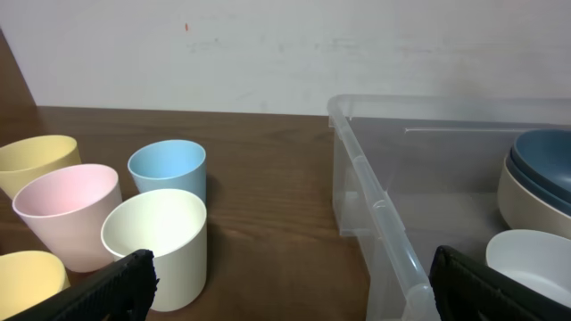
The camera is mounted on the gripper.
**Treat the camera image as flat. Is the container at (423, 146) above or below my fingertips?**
above

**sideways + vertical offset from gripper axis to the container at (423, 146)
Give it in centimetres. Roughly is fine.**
16 cm right / 7 cm down

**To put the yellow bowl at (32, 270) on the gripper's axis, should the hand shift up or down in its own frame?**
down

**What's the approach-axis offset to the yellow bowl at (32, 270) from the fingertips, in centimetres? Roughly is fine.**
7 cm

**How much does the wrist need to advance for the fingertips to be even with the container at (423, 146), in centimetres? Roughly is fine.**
25 cm

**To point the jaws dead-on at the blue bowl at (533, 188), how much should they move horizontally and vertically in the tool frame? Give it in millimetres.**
234 mm right / 70 mm down

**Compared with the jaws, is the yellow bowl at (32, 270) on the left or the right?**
left

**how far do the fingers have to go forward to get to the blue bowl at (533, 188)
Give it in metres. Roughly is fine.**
0.16 m

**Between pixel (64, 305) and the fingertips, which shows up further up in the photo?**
the fingertips

